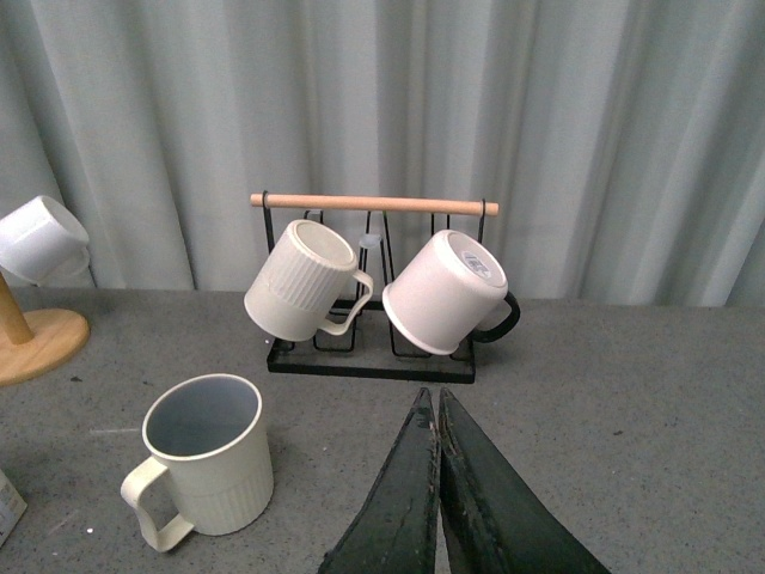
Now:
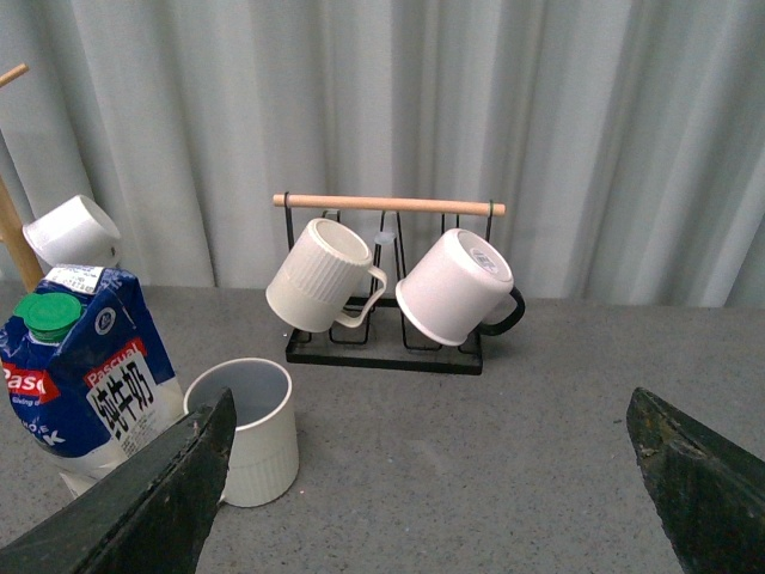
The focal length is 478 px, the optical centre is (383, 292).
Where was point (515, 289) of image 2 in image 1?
[510, 295]
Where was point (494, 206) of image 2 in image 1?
[486, 205]
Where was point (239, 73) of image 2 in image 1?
[213, 63]
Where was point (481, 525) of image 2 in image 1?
hidden
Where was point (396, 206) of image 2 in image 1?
[382, 206]
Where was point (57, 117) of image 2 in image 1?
[18, 111]
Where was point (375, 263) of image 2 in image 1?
[361, 267]
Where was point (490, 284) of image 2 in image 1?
[483, 289]
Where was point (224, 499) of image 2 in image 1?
[193, 529]
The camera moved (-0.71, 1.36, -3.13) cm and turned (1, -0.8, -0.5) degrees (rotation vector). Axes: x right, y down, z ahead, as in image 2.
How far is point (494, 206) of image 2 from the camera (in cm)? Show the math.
Same point in image 1: (486, 205)
Lens distortion: small
Without the rotation = (486, 205) rotated by (-1, 0.8, 0.5) degrees = (493, 214)
Parallax in y = 214 − 206 = 8 px, too small to triangulate
Depth ≈ 49.7 cm
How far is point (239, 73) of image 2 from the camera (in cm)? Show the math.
Same point in image 1: (213, 63)
Lens distortion: small
Without the rotation = (213, 63) rotated by (-1, 0.8, 0.5) degrees = (224, 73)
Parallax in x = 224 − 239 = -15 px
Pixels from centre = 224 − 383 = -159 px
Depth = (focal length × move right − pixels from centre × move ahead) / parallax = (478 × (-0.71) − (-159) × (-3.13)) / (-15) = (-339.38 − 497.67) / (-15) = -837.05 / (-15) = 55.8 cm
